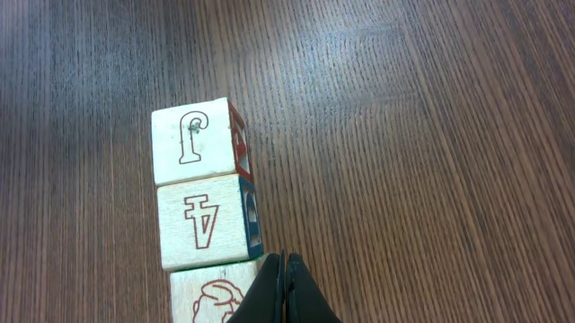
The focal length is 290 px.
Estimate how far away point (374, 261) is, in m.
0.119
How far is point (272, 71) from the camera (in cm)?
14.2
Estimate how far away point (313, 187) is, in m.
0.128
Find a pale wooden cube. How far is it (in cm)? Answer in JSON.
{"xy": [200, 149], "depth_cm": 10.5}
